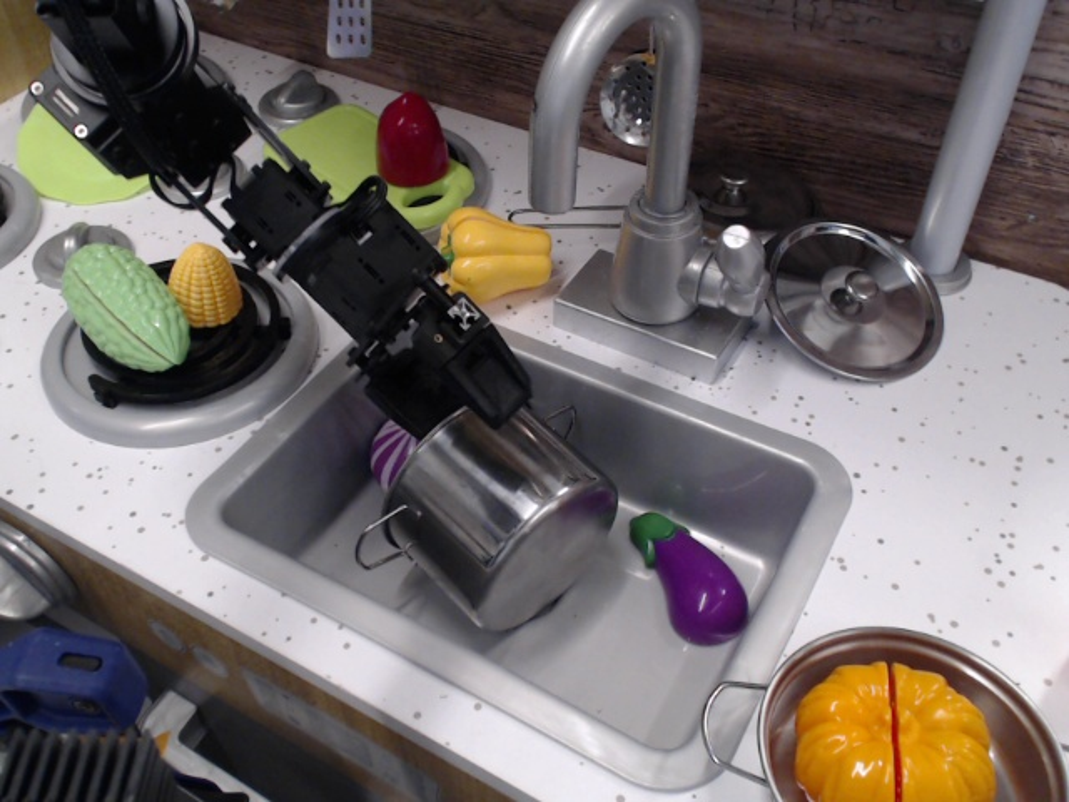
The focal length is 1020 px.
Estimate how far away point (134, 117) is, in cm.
34.1
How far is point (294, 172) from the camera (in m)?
0.43
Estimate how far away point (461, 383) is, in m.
0.41
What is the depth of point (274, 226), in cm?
41.6
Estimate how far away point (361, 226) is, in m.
0.43
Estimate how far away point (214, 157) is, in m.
0.41
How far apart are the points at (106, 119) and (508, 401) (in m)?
0.18
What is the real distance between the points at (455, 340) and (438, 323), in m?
0.009
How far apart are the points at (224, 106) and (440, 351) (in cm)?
12.4
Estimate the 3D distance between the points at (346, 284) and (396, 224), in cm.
3.8
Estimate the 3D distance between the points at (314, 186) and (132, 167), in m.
0.08
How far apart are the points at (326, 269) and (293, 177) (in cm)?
4.5
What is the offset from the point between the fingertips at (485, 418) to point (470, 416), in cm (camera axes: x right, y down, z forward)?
-0.8, 0.0, 2.8
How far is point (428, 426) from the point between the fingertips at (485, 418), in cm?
3.2
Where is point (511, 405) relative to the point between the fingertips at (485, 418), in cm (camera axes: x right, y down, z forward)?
1.2, -0.6, -3.0
